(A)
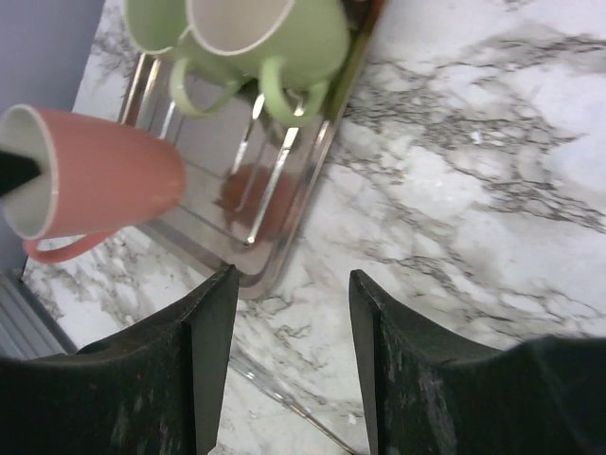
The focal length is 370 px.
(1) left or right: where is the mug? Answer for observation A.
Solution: Left.
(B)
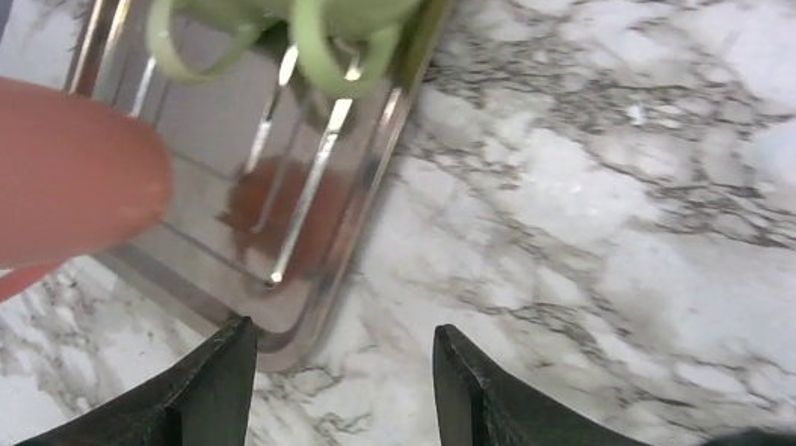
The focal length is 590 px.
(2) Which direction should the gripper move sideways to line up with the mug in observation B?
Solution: Left.
